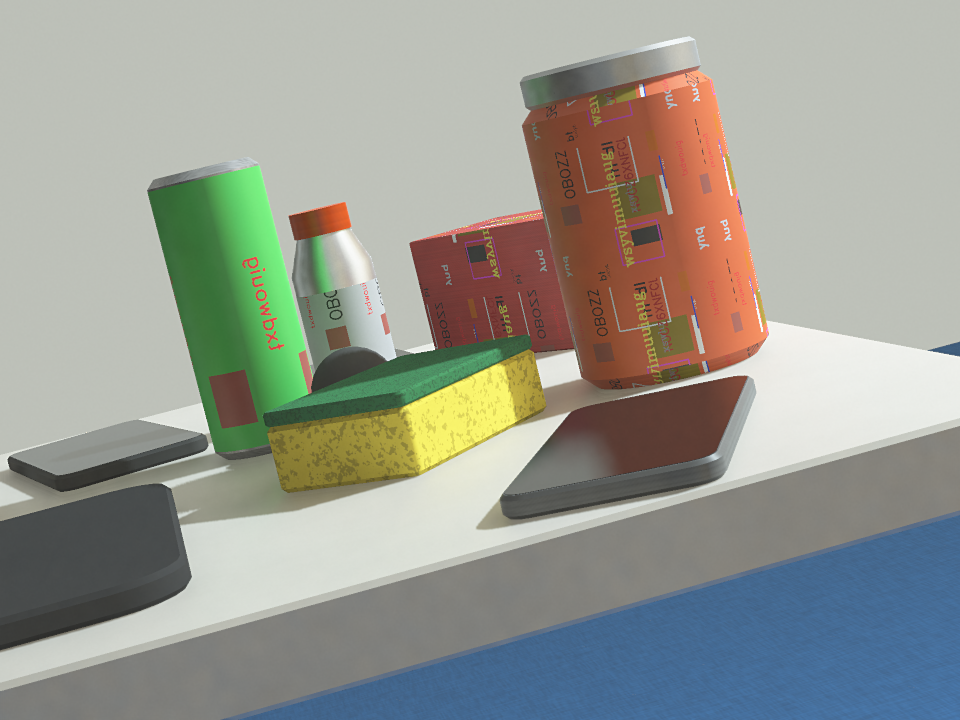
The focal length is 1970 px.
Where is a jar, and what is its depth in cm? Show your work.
Pixel: (643, 216)
Edges: (549, 239), (737, 195)
Apparent size = sqrt((737 - 549)^2 + (239 - 195)^2) = 193 px
Real size: about 8.2 cm
Distance = focal length * real size / apparent size = 1970 * 8.2 / 193 = 83.7 cm
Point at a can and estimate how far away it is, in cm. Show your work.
Pixel: (232, 299)
Edges: (182, 323), (292, 296)
Apparent size = sqrt((292 - 182)^2 + (323 - 296)^2) = 113 px
Real size: about 5.2 cm
Distance = focal length * real size / apparent size = 1970 * 5.2 / 113 = 90.7 cm
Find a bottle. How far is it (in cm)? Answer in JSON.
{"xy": [336, 285], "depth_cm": 98.7}
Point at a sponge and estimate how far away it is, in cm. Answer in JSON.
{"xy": [404, 415], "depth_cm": 74.6}
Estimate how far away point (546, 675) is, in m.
3.42
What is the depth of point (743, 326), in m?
0.83
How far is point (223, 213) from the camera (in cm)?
89.0
